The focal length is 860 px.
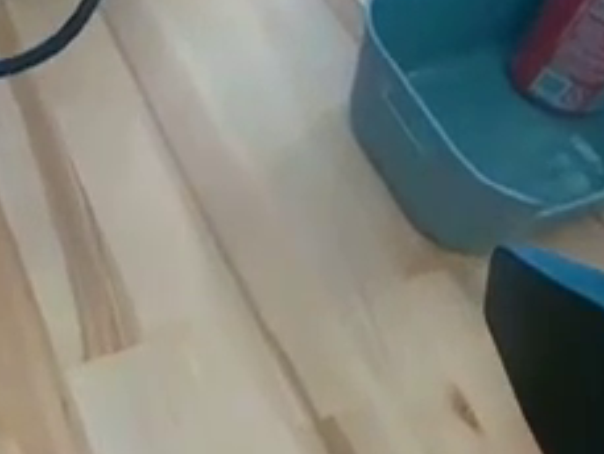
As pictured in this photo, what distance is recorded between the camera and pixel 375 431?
1.385 ft

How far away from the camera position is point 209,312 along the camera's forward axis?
429 mm

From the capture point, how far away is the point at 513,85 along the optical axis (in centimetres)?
55.4

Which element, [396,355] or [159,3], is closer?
[396,355]

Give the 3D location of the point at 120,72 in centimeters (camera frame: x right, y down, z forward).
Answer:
(-10.6, -9.0, 48.9)

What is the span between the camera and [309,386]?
42.4cm

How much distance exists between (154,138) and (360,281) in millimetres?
134

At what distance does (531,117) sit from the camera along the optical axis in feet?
1.792

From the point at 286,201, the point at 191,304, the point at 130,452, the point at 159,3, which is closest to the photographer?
the point at 130,452

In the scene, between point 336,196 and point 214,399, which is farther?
point 336,196

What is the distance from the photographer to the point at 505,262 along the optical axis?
0.113m

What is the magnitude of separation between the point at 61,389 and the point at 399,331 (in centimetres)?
17.0

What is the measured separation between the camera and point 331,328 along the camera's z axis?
1.452 feet

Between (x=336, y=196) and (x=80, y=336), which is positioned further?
(x=336, y=196)

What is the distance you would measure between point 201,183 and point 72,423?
0.483 ft

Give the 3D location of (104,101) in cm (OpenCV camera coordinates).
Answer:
(-11.3, -7.1, 47.6)

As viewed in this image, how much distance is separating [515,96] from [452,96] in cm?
4.1

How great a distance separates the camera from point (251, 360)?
0.422 metres

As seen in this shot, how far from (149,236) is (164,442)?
10.6cm

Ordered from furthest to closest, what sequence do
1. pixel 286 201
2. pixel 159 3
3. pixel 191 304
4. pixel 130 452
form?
1. pixel 159 3
2. pixel 286 201
3. pixel 191 304
4. pixel 130 452

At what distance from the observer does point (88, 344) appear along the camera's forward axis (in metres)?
0.404

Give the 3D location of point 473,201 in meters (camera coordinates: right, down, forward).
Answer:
(0.078, -0.013, 0.429)
